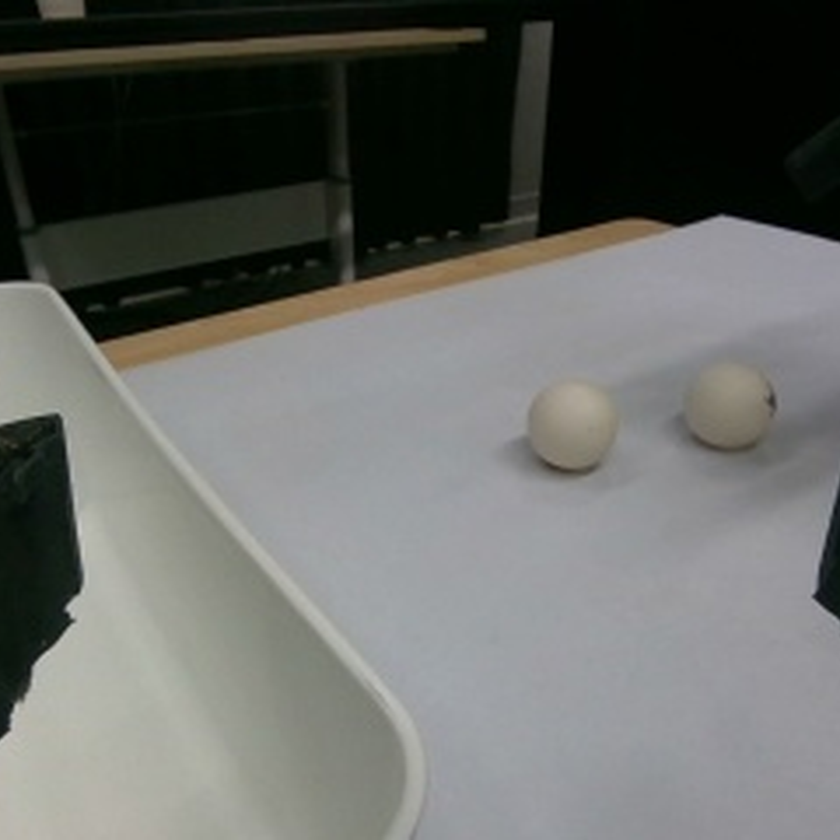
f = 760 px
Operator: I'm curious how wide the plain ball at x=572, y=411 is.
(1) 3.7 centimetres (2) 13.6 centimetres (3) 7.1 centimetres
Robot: 1
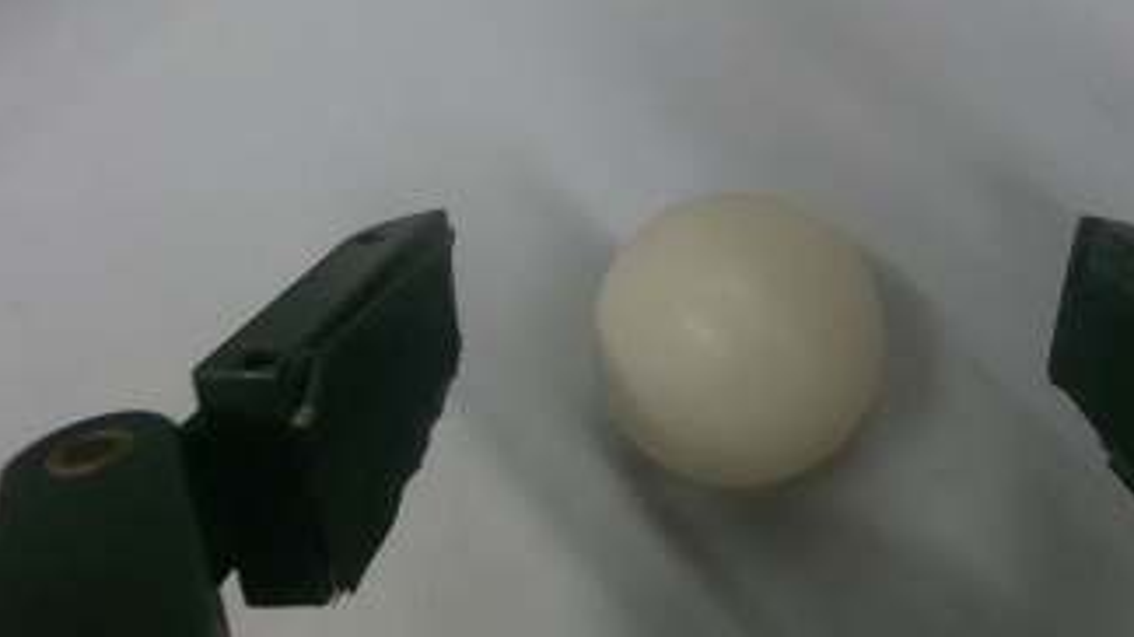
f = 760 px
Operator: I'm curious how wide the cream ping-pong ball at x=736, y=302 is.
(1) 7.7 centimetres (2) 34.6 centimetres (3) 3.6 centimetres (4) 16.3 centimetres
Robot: 3
